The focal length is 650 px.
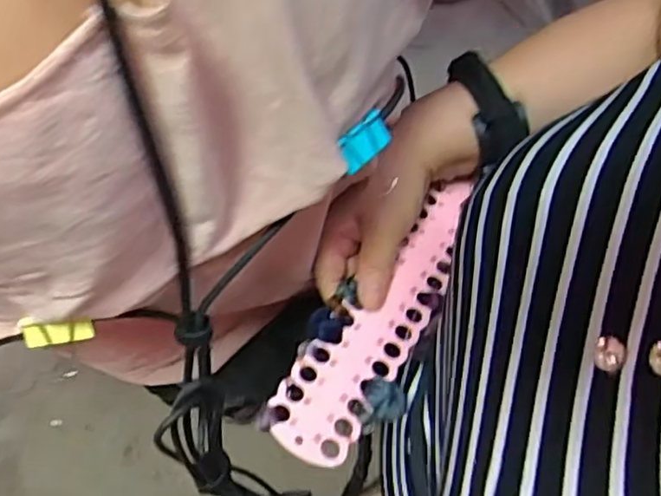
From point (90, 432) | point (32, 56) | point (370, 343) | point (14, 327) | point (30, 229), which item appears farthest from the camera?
point (90, 432)

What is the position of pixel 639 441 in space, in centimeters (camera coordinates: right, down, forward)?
(10.9, 6.8, 23.4)

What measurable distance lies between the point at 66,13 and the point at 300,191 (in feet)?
0.439

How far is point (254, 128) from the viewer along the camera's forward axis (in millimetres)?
283

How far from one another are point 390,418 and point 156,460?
3.400 feet

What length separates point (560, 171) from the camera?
30.6 centimetres

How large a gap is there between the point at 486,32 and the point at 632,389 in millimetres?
1816

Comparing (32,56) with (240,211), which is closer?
(32,56)

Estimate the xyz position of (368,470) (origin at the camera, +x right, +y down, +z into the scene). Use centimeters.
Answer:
(3.0, 17.9, 52.2)

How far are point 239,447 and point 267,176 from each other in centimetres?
72.7

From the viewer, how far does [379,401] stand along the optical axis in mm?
413

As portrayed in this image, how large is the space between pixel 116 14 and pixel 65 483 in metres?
1.269

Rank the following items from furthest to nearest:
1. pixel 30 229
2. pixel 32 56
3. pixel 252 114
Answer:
pixel 252 114 → pixel 30 229 → pixel 32 56

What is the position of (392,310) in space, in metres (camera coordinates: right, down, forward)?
(0.043, 0.043, 0.453)

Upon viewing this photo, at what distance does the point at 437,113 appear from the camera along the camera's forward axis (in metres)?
0.454

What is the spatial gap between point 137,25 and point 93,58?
0.019 m

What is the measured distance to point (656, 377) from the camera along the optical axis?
0.240 metres

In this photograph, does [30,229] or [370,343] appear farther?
[370,343]

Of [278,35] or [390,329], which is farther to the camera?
[390,329]

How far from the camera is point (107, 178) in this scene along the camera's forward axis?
0.237 meters

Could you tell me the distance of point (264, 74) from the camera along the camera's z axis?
0.835 feet

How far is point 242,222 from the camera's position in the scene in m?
0.318

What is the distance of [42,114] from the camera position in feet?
0.672
